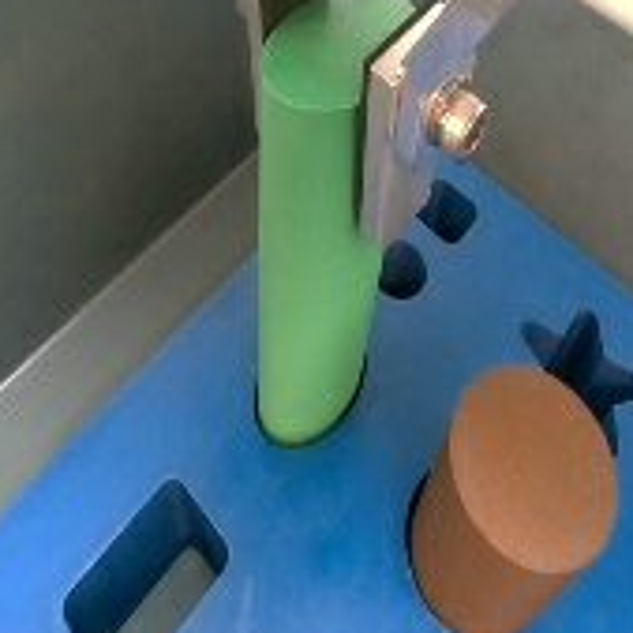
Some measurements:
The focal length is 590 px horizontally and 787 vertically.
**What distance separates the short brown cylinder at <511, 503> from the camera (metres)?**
0.138 metres

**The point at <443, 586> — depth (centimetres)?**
16.3 centimetres

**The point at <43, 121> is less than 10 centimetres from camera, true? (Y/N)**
N

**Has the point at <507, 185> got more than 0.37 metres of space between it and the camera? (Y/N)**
N

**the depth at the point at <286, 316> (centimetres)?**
16.1 centimetres

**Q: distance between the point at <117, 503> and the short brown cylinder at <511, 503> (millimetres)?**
117 millimetres

